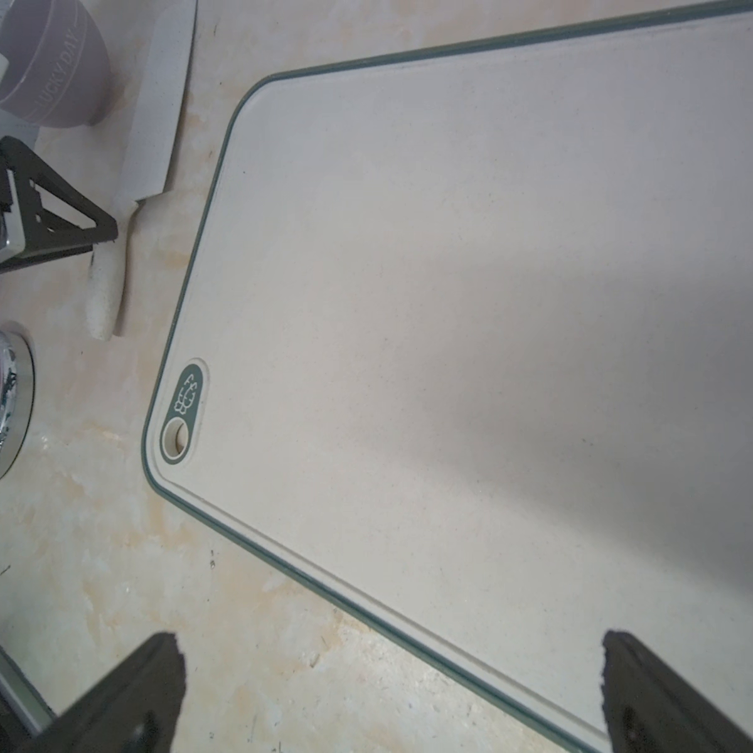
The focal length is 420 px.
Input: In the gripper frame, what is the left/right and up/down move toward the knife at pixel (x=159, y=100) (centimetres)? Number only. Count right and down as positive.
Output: -21.1, -13.2
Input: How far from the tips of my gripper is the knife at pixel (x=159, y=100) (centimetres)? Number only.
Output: 44.4
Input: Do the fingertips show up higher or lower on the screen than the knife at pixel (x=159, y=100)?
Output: Lower
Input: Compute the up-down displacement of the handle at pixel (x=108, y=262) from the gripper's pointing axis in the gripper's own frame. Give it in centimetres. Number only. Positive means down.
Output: -1.8
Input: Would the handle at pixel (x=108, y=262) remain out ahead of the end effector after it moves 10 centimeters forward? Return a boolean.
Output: True
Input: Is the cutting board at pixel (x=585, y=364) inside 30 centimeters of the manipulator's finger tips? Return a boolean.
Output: True
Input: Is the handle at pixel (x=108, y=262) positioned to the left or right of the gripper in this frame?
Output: left
